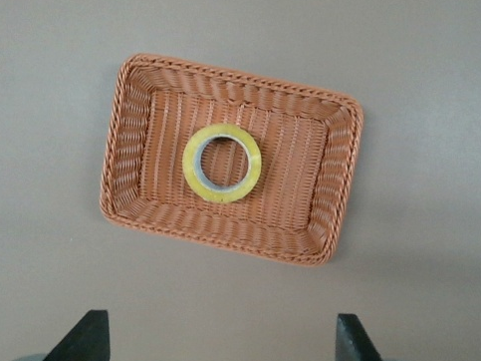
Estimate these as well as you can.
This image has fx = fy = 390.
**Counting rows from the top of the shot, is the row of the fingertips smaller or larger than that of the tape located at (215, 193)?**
larger

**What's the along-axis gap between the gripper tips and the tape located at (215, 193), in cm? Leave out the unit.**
39.2

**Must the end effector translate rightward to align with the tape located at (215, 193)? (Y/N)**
N

